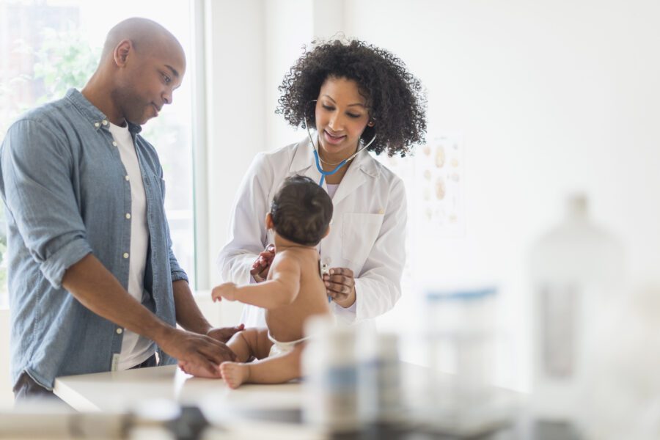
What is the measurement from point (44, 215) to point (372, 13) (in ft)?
9.26

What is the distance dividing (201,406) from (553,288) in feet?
1.88

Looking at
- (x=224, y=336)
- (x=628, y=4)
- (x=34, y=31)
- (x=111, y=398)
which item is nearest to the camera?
(x=111, y=398)

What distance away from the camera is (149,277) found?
6.24 ft

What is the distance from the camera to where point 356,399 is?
94cm

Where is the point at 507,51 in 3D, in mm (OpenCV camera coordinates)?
(786, -744, 3186)

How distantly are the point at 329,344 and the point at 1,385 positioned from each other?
11.2 ft

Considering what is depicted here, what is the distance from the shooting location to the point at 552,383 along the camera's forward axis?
88 centimetres

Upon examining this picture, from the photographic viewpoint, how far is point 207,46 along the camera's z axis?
4609 millimetres

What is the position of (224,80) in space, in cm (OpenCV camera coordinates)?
(-67, -89, 460)

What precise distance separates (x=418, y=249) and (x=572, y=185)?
3.31 feet

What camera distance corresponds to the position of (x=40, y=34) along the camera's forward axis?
162 inches

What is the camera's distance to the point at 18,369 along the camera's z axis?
1813mm

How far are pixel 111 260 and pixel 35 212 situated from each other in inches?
9.6

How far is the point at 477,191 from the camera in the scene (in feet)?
10.9

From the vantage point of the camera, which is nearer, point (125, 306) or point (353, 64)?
point (125, 306)

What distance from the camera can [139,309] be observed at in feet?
5.48

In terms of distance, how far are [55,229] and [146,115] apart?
1.49ft

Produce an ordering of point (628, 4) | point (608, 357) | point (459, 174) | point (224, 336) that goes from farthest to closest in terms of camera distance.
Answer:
point (459, 174), point (628, 4), point (224, 336), point (608, 357)

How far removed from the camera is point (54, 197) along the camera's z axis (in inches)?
65.2

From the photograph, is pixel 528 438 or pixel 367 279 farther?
pixel 367 279

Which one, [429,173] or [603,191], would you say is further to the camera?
[429,173]

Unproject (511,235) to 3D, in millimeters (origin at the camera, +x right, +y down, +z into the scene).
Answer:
(796, 66, 3158)
